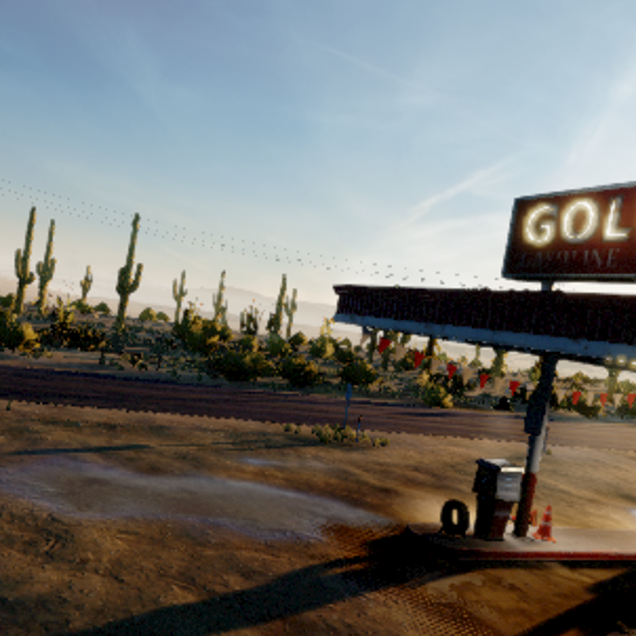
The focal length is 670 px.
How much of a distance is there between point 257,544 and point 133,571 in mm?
2679

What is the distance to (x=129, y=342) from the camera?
48818 millimetres

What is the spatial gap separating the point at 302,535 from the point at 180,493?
2.81 meters

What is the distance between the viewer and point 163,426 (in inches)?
765

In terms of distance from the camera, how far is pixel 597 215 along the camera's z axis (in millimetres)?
11830

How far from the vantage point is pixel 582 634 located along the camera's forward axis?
10136 mm

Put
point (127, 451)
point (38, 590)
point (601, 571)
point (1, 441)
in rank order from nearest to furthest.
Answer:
point (38, 590)
point (601, 571)
point (1, 441)
point (127, 451)

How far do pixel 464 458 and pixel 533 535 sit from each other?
332 inches

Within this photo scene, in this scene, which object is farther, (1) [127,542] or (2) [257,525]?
(2) [257,525]

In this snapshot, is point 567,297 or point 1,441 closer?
point 567,297

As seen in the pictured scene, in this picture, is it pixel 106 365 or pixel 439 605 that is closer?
pixel 439 605

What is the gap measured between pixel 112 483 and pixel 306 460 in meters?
6.49

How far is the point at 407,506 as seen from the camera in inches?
621

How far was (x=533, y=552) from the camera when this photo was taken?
13529mm

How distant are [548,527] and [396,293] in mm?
6151

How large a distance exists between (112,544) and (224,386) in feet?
72.6

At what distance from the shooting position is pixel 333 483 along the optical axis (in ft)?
54.5

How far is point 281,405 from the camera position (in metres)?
27.8

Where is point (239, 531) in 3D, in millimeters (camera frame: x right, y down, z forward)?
(-1454, 3872, 11855)

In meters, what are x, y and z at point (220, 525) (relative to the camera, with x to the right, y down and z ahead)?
(-1.82, 3.81, 11.99)

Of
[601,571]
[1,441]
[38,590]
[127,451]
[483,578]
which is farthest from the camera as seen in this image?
[127,451]

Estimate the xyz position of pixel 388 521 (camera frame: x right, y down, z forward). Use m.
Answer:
(1.44, 4.38, 14.40)

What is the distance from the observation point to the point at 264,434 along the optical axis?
2095 cm
